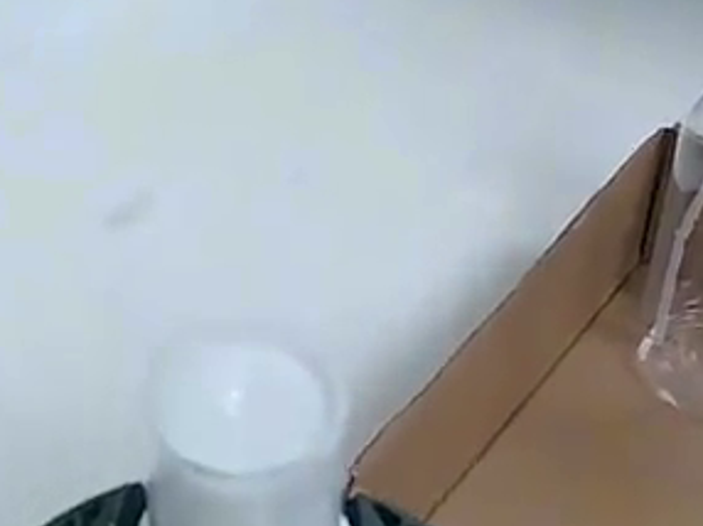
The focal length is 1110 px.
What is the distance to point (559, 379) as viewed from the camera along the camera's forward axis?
1.040 ft

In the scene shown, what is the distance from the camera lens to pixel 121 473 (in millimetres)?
302

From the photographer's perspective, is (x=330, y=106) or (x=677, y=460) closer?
(x=677, y=460)

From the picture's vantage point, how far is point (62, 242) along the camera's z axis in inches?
14.38

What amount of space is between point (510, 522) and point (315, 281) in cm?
10.2

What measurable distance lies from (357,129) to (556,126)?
68 mm

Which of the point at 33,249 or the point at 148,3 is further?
the point at 148,3

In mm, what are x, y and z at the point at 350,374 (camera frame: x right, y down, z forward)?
(0, 33, 323)

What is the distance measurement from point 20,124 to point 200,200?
8.4 centimetres

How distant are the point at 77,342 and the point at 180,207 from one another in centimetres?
6.4

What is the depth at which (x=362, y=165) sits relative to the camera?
1.259 ft

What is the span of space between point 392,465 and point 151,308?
0.12m

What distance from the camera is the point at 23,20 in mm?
453

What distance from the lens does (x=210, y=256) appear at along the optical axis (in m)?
0.36

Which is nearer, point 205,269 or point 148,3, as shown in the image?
point 205,269

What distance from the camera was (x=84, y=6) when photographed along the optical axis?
0.46 meters

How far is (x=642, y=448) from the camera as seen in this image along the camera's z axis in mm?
302

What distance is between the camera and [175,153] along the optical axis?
393 millimetres

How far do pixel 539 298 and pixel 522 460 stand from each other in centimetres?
4.6

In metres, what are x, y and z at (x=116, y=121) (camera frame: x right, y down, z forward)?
(-0.086, -0.052, 0.406)

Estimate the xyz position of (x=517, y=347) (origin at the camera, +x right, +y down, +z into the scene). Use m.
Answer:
(0.043, 0.022, 0.289)
